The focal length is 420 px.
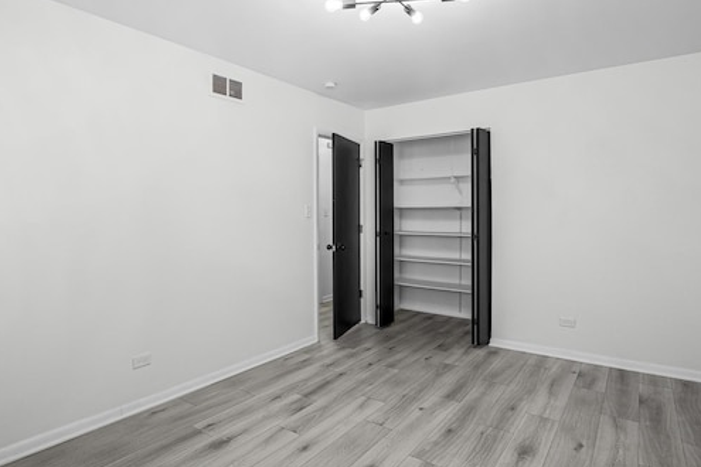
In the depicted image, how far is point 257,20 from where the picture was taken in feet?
8.73

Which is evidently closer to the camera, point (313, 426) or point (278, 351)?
point (313, 426)

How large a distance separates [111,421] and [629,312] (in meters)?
4.15

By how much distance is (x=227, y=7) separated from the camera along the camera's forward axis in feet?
8.14

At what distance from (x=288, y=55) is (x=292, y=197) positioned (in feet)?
4.44

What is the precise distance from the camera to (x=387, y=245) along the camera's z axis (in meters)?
4.97

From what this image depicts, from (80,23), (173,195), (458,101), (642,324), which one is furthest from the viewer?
(458,101)

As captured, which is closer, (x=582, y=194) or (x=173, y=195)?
(x=173, y=195)

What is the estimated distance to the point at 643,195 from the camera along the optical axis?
12.1 ft

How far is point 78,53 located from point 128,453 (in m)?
2.42

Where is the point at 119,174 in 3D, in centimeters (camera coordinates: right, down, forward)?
(-156, -40, 273)

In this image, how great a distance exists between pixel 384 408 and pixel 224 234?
5.97 feet

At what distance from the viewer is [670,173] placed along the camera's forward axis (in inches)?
140

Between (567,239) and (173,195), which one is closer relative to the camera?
(173,195)

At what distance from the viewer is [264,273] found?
3838mm

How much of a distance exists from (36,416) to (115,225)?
1178 millimetres

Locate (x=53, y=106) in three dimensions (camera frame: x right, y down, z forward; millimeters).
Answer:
(-1783, -760, 2385)

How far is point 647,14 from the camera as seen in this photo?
2684mm

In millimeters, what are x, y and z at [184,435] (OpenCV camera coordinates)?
(-1027, 1238, 2616)

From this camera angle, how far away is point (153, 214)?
9.62 ft

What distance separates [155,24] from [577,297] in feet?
13.7

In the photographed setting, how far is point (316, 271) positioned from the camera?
442 centimetres

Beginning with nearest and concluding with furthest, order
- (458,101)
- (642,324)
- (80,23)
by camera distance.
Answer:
1. (80,23)
2. (642,324)
3. (458,101)
